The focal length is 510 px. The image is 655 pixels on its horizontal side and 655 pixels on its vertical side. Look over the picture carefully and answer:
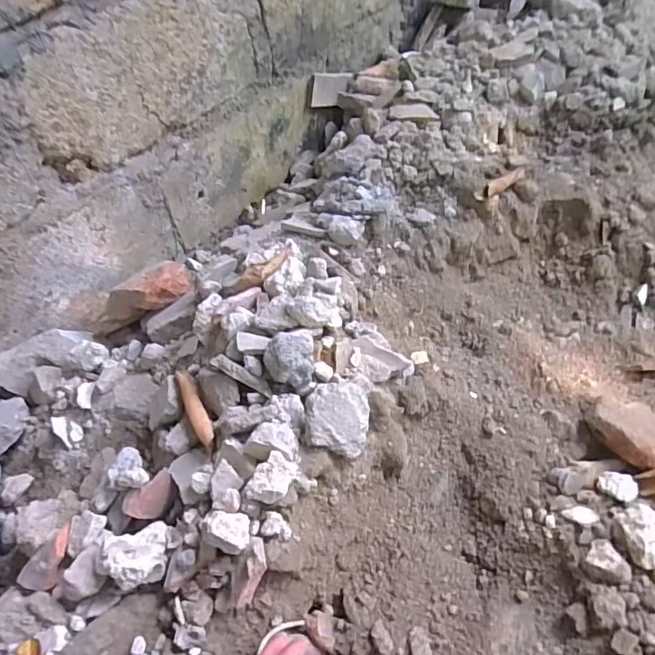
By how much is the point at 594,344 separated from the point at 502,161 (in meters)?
0.31

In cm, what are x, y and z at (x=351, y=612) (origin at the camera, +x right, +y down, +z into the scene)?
(2.3, 27.6, 49.2)

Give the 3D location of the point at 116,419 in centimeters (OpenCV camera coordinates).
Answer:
(-25.3, 11.1, 61.1)

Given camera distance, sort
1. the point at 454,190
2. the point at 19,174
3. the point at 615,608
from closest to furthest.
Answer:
the point at 615,608 < the point at 19,174 < the point at 454,190

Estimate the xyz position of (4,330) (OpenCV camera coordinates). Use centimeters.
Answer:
(-41.1, 0.4, 64.9)

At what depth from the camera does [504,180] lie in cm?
68.9

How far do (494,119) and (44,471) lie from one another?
814 millimetres

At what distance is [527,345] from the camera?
655mm

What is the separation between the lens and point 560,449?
58.5 centimetres

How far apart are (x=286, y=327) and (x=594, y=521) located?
373mm

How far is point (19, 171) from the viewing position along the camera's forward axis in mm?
586

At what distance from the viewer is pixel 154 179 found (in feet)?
2.41

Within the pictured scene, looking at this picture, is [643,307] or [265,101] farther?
[265,101]

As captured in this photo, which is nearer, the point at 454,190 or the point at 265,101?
the point at 454,190

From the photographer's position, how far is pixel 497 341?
0.66 m

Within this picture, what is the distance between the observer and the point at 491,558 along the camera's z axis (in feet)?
1.80

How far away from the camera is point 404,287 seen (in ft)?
2.12

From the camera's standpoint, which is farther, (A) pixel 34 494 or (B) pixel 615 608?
(A) pixel 34 494

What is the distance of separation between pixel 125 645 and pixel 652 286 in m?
0.77

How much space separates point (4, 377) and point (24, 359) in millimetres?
31

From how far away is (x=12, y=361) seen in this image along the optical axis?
0.65 m

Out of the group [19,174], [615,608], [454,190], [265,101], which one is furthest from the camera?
[265,101]

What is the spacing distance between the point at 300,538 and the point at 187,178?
55.3 centimetres
